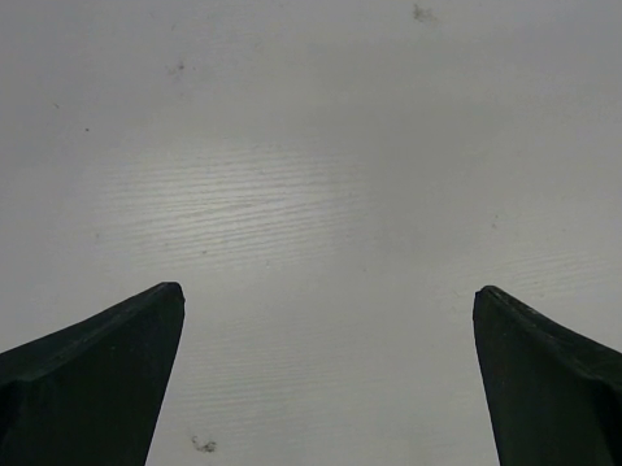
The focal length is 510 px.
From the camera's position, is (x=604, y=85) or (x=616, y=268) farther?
(x=604, y=85)

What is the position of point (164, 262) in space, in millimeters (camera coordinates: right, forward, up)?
(-102, 361, -21)

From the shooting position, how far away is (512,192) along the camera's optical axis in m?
0.367

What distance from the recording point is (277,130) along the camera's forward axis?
380 mm

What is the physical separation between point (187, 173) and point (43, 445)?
30.4 centimetres

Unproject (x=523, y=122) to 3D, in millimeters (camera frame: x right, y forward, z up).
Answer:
(163, 378, 84)

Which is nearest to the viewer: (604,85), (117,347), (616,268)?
(117,347)

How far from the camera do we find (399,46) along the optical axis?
0.393 metres

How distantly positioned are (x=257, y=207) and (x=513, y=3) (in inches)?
10.39

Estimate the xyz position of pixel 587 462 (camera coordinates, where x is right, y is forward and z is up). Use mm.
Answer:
(43, 76, -36)

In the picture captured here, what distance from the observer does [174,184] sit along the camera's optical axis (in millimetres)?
373

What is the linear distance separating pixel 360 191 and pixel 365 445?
17.5cm

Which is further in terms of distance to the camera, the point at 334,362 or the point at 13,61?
the point at 13,61

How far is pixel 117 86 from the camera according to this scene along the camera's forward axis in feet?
1.277

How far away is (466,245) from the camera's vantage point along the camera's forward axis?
360mm

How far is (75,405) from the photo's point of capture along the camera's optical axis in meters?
0.094

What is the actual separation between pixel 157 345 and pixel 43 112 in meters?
0.321

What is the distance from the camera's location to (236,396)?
342 mm

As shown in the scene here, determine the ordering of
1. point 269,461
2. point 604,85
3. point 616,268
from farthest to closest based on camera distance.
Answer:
point 604,85 > point 616,268 > point 269,461

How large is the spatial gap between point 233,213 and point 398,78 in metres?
0.162

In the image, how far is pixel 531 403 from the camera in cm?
9.9

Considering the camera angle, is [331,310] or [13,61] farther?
[13,61]

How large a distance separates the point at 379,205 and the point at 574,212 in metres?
0.145
